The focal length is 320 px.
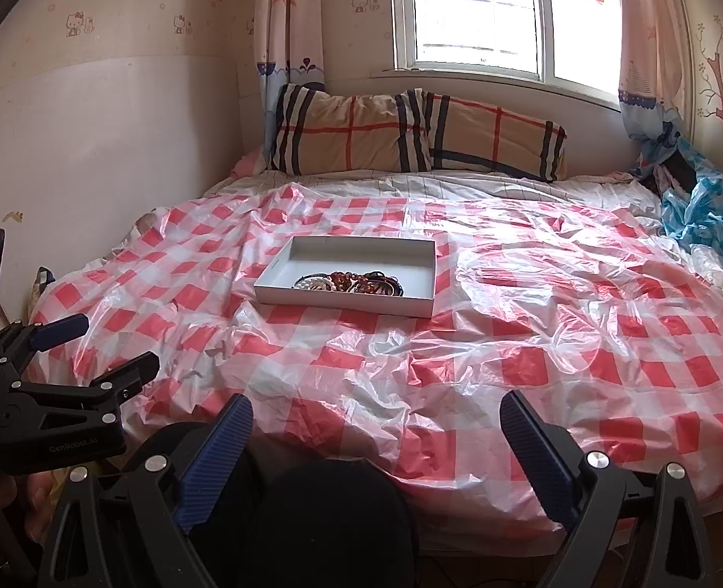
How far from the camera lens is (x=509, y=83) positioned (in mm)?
1007

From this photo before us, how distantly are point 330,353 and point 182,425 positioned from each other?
19.9 cm

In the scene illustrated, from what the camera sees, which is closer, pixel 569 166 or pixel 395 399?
pixel 395 399

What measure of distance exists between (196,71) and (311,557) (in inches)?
59.67

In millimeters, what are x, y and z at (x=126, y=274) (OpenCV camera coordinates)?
(-524, -51, 560)

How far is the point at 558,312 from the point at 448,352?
0.195 m

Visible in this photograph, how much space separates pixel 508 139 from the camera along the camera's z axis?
1.020 metres

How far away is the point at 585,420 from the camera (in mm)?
242

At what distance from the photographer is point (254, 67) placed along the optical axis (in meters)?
1.175

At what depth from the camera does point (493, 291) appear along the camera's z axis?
0.463 m

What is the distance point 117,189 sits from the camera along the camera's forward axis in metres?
0.748

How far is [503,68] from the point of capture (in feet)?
3.629

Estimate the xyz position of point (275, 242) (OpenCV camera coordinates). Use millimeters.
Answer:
(-208, -124, 735)

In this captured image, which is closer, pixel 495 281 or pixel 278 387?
pixel 278 387

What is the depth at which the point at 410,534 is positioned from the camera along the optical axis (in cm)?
18.8

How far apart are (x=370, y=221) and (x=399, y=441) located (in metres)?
0.636

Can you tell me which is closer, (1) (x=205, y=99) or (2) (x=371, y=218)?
(2) (x=371, y=218)

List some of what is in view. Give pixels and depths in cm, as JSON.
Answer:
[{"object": "box", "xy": [411, 259], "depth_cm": 59.5}]
